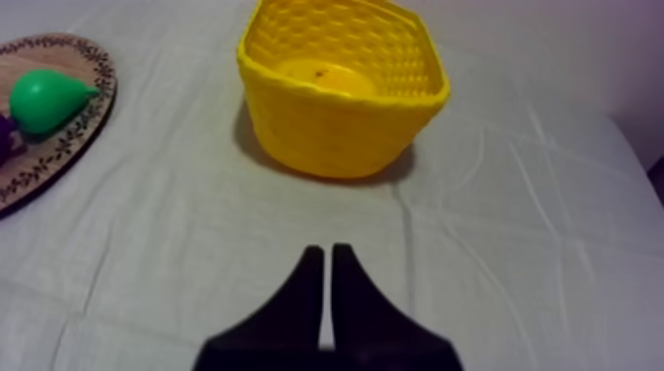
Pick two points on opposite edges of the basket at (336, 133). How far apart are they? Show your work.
True span ≈ 16.6 cm
Opposite edges: (244, 89), (450, 89)
Span in pixels = 450 - 244 = 206 px
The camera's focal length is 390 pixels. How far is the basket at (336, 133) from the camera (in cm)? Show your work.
Depth = focal length * true span / span in pixels = 390 * 16.6 / 206 = 31.4 cm
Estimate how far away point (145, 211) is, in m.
0.28
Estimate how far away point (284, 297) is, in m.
0.09
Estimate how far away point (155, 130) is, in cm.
33.1
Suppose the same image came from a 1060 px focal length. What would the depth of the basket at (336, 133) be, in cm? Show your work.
Depth = focal length * true span / span in pixels = 1060 * 16.6 / 206 = 85.4 cm
